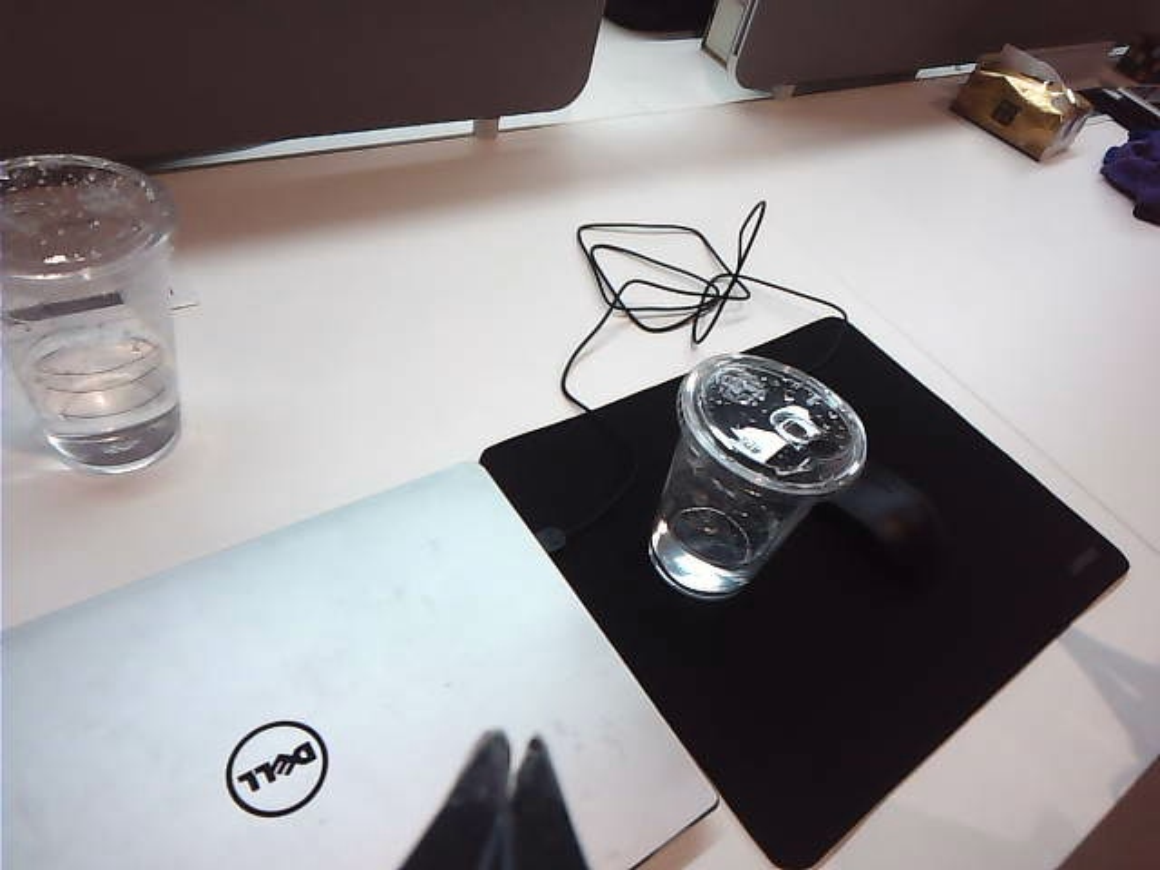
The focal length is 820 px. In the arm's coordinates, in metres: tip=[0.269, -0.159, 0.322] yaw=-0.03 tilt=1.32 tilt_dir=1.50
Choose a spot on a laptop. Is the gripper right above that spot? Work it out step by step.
Laptop: pixel (276, 702)
Where the gripper would land: below the picture
Offset right in the picture ≈ -0.089 m
Offset up in the picture ≈ 0.142 m
Picture right, in the arm's axes = (cos(yaw), sin(yaw)) = (cos(-0.03), sin(-0.03)) = (1.000, -0.030)
Picture up, in the arm's axes = (-sin(yaw), cos(yaw)) = (0.030, 1.000)
Move = offset right × picture right + offset up × picture up = -0.089 × (1.000, -0.030) + 0.142 × (0.030, 1.000) = (-0.085, 0.145) m
New position = tip + move = (0.269, -0.159) + (-0.085, 0.145) = (0.184, -0.014) m
Length of the move = √((-0.085)² + 0.145²) = 0.168 m
Lined up (within 0.02 m)? 0.168 ≥ 0.02, so no
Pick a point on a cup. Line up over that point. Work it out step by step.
Cup: pixel (771, 443)
Where the gripper would land: below the picture
Offset right in the picture ≈ 0.121 m
Offset up in the picture ≈ 0.242 m
Picture right, in the arm's axes = (cos(yaw), sin(yaw)) = (cos(-0.03), sin(-0.03)) = (1.000, -0.030)
Picture up, in the arm's axes = (-sin(yaw), cos(yaw)) = (0.030, 1.000)
Move = offset right × picture right + offset up × picture up = 0.121 × (1.000, -0.030) + 0.242 × (0.030, 1.000) = (0.128, 0.238) m
New position = tip + move = (0.269, -0.159) + (0.128, 0.238) = (0.397, 0.079) m
Length of the move = √(0.128² + 0.238²) = 0.270 m
Lined up before moving (within 0.02 m)? 0.270 ≥ 0.02, so no
